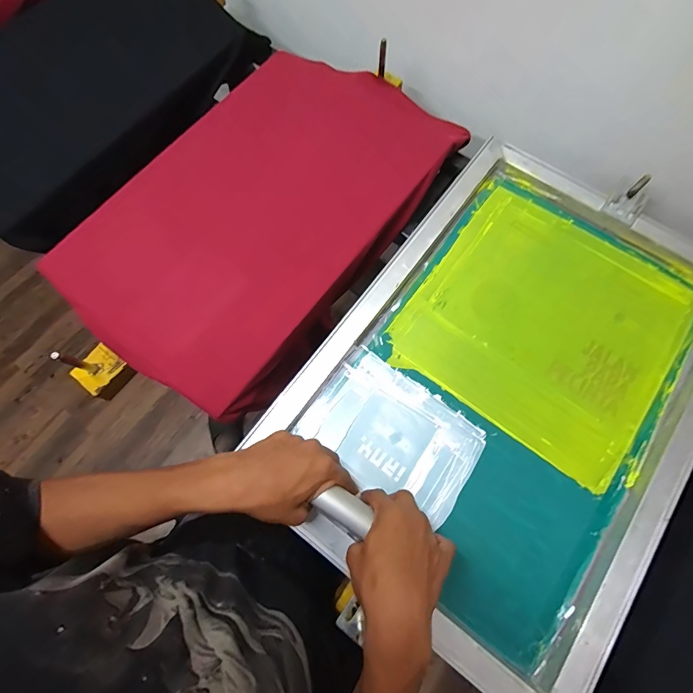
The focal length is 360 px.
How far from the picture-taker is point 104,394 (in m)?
0.546

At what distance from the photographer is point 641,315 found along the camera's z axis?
533 mm

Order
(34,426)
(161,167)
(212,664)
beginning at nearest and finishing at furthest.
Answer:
(212,664), (161,167), (34,426)

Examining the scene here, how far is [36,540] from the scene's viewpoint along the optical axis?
0.910 ft

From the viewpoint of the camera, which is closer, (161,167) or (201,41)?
(161,167)

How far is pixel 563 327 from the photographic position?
0.530m

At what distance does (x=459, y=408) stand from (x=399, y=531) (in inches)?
8.94

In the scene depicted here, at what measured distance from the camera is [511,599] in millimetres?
431

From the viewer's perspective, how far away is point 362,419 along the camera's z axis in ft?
1.618

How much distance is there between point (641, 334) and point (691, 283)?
125 millimetres

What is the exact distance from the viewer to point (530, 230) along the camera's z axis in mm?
581

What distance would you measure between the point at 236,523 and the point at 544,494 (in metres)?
0.401

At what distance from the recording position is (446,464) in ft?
1.564

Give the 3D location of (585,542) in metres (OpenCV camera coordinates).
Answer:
(0.295, 0.242, 0.449)

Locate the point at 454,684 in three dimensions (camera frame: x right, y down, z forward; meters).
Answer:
(0.331, 1.037, 1.111)

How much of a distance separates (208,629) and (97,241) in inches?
23.34

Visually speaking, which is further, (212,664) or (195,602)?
(195,602)

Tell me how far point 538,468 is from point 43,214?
85.4 centimetres

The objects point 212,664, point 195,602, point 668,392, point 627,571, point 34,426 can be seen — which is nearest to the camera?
point 212,664

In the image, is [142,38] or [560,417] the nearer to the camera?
[560,417]

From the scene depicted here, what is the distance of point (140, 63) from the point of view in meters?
0.952

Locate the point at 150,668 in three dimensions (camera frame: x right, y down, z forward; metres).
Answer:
(-0.113, 0.185, 0.209)

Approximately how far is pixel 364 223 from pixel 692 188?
664mm
